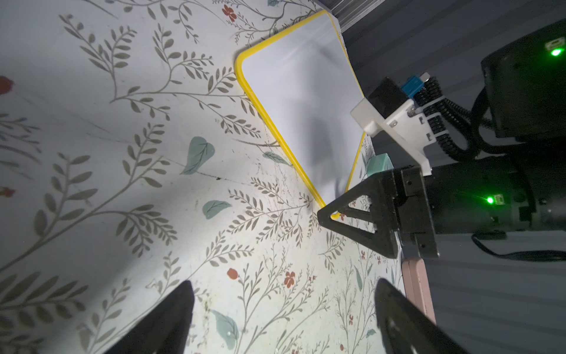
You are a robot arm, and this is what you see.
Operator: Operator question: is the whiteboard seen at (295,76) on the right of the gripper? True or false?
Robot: true
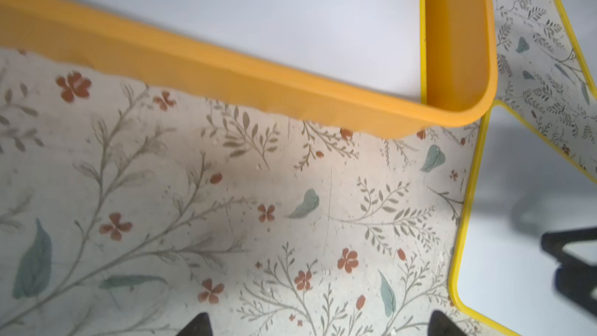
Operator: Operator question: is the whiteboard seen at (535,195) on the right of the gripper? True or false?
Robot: true
